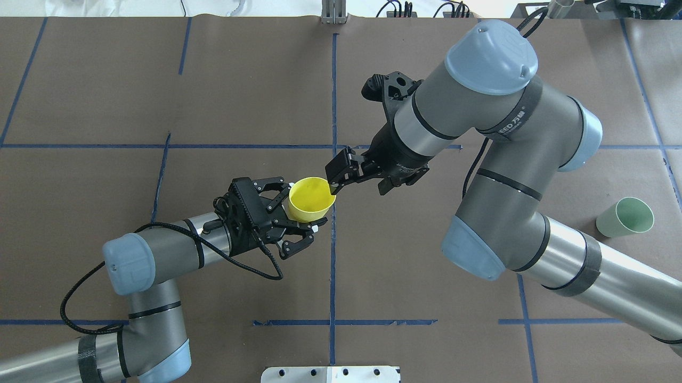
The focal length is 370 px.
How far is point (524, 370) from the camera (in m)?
0.726
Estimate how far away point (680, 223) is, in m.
0.835
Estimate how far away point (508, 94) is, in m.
0.365
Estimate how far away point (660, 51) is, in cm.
101.3
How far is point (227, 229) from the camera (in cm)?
53.9
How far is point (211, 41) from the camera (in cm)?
100.0
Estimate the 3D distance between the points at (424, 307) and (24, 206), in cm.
90.3
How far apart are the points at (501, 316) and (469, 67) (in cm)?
59.0
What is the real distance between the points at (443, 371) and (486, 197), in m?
0.474
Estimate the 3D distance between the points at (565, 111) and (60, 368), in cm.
69.7
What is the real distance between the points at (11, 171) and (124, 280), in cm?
65.4
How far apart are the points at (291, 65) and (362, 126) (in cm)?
25.9
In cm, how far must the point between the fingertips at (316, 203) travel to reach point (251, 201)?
18.0
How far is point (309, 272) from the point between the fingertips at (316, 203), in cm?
19.2
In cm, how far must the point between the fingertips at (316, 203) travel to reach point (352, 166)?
19.3
